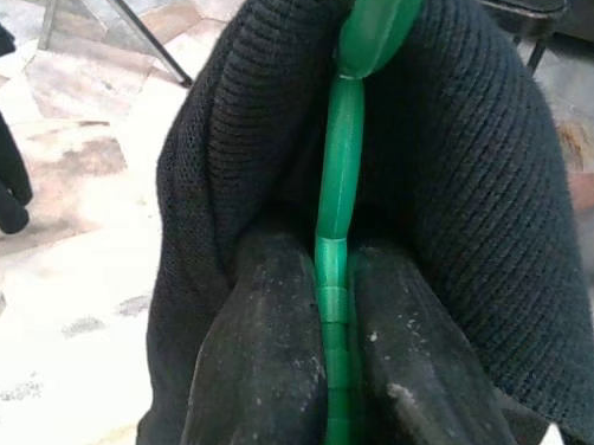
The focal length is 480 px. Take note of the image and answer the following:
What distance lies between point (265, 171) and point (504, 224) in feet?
0.127

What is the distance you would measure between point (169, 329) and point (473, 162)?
0.269 feet

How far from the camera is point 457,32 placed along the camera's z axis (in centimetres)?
6.5

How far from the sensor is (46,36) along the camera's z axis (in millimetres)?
1251

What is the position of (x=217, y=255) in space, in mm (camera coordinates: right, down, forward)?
(-15, 6, 90)

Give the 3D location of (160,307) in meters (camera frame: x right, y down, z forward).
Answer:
(-0.033, 0.020, 0.113)

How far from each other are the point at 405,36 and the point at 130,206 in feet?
3.329

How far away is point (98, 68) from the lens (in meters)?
1.212

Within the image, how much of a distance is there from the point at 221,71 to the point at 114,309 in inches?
35.97

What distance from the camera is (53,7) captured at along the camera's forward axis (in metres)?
1.127

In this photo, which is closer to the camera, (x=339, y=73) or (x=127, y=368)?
(x=339, y=73)

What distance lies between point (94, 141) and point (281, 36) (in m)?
1.141

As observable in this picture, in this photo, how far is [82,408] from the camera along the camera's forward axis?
32.03 inches

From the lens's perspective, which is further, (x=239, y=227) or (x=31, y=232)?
(x=31, y=232)

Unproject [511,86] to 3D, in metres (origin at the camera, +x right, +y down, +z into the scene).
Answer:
(0.031, -0.019, 0.068)

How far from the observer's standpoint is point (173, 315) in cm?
11.1

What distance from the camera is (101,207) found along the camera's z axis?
1005 millimetres

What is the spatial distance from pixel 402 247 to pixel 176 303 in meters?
0.053

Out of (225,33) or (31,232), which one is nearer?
(225,33)

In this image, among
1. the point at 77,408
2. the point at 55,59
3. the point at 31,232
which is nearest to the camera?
the point at 77,408

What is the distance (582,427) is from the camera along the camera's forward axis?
0.081m

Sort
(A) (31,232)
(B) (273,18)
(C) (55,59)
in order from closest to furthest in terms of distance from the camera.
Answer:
(B) (273,18)
(A) (31,232)
(C) (55,59)

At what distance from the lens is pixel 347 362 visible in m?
0.067
